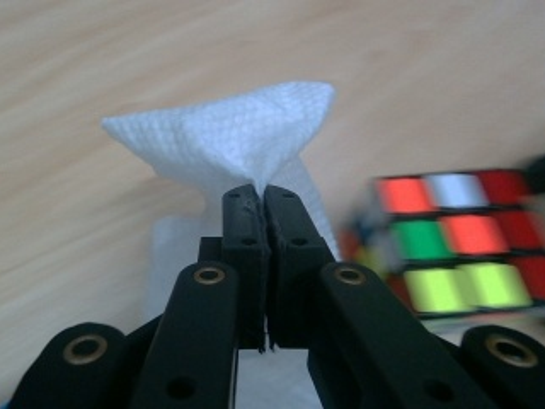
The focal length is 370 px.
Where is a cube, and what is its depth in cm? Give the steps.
Pixel: (465, 247)
Edges: (447, 235), (503, 235)
Apparent span = 503 − 447 = 56 px
Physical span ≈ 2.0 cm
Depth = focal length × physical span ÷ apparent span = 370 × 2.0 ÷ 56 = 13.2 cm
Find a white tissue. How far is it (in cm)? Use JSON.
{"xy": [237, 135], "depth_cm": 10.8}
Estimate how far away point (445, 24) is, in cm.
27.0
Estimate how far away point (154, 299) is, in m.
0.184
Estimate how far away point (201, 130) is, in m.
0.104
